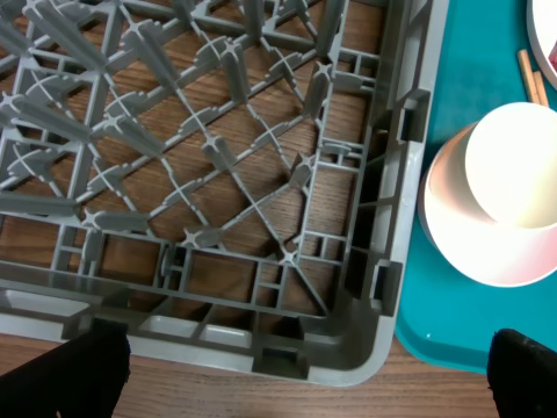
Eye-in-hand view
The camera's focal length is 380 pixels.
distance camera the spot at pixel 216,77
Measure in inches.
It's 11.9 in away.
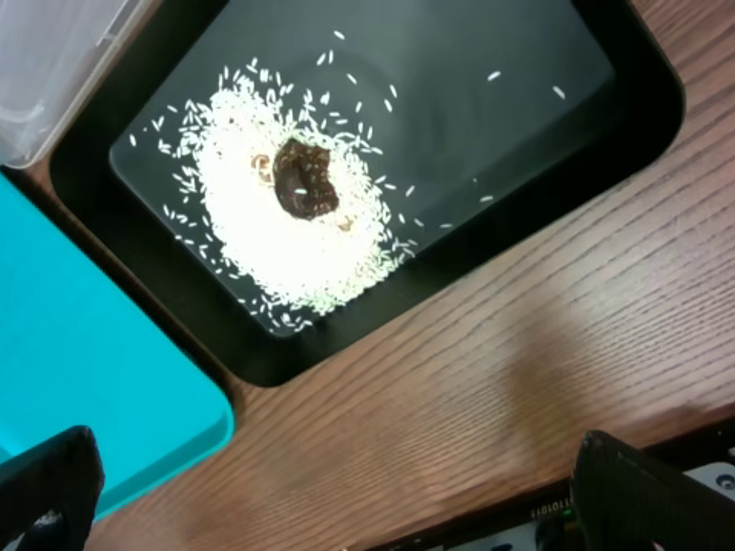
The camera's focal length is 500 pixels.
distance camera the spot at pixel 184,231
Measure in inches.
It's 12.2 in away.
